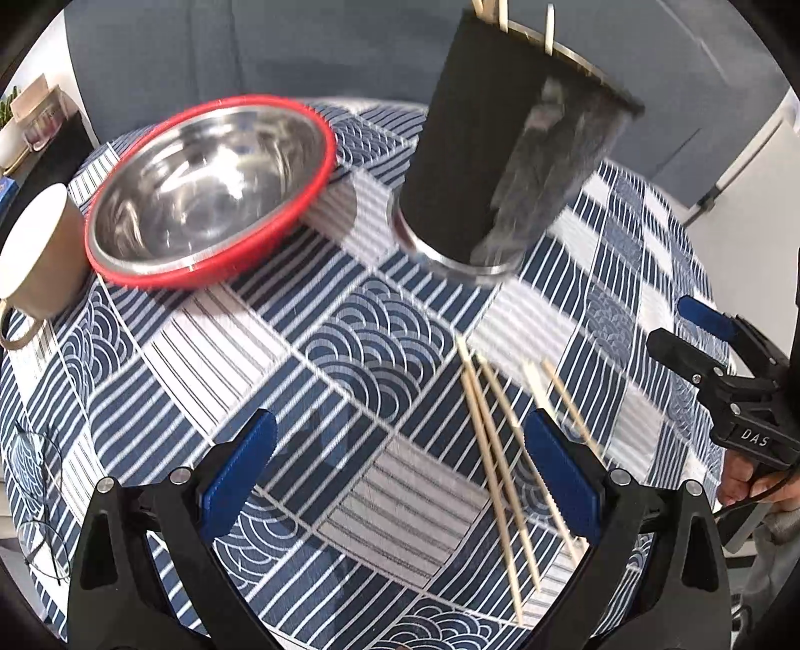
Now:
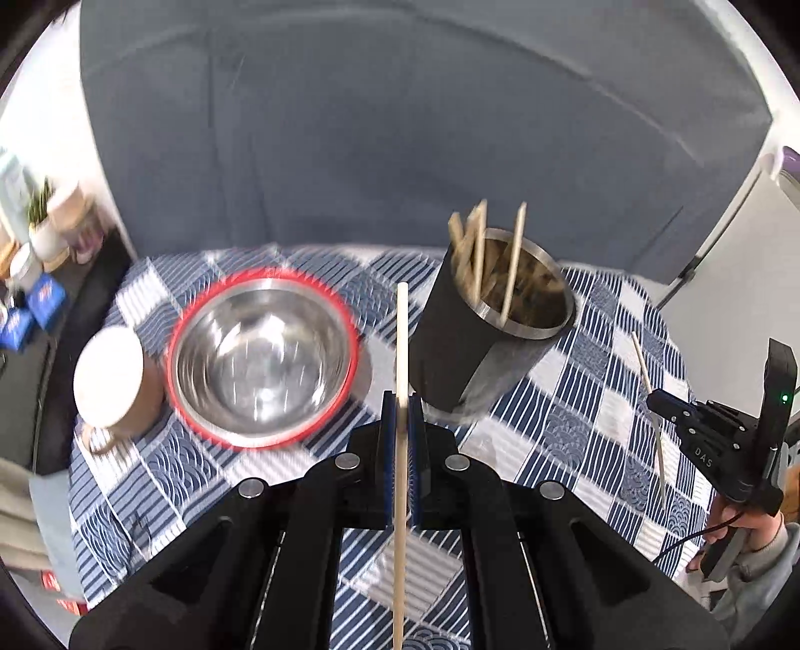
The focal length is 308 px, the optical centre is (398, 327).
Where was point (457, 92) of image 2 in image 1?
out of view
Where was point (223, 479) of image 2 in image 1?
[139, 360]
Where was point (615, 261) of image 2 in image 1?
[636, 164]
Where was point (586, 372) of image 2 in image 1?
[621, 258]
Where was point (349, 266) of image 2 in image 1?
[334, 113]
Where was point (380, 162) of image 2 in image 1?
[376, 0]
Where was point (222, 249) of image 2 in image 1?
hidden
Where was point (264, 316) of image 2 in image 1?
[216, 151]
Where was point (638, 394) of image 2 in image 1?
[673, 301]
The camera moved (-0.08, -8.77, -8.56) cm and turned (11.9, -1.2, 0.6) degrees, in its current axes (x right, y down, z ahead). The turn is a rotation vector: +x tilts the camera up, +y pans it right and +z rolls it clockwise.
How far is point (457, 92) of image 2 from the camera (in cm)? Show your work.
Same point in image 1: out of view, so can't triangulate
Depth by eye ≈ 24.1 cm
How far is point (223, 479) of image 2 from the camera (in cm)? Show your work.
Same point in image 1: (139, 360)
Lens distortion: too large to triangulate
Depth by eye ≈ 22.5 cm
